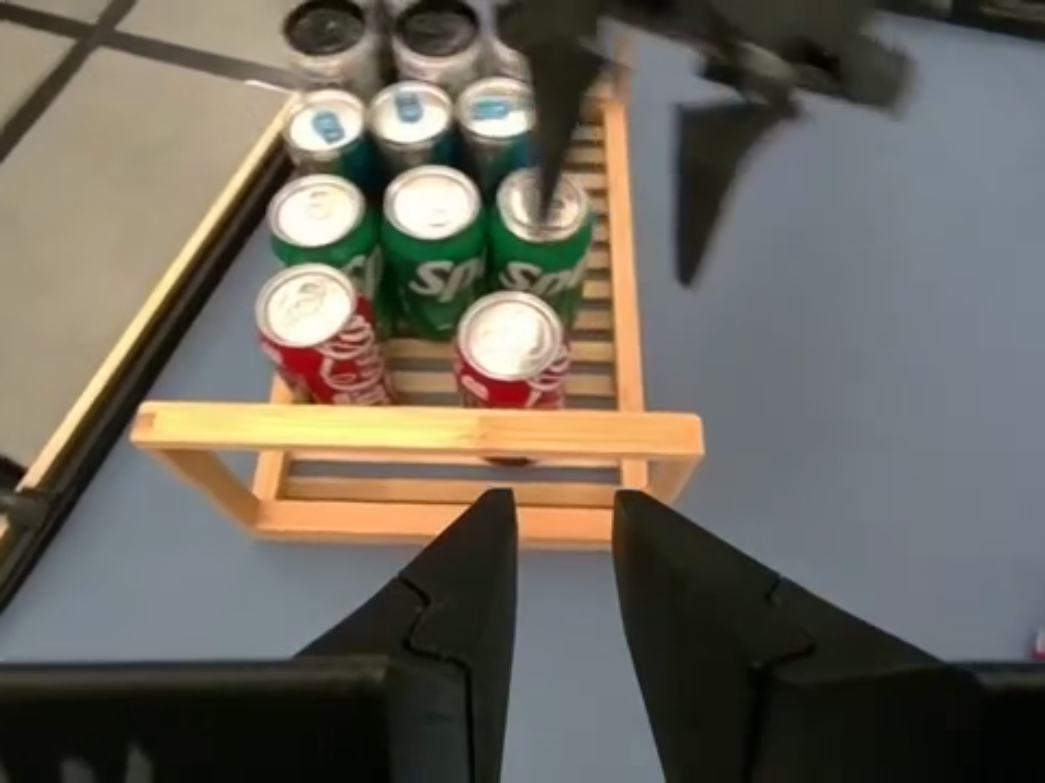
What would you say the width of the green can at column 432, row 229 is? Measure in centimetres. 5.9 centimeters
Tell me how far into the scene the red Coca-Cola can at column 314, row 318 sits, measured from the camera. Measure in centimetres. 38.8 centimeters
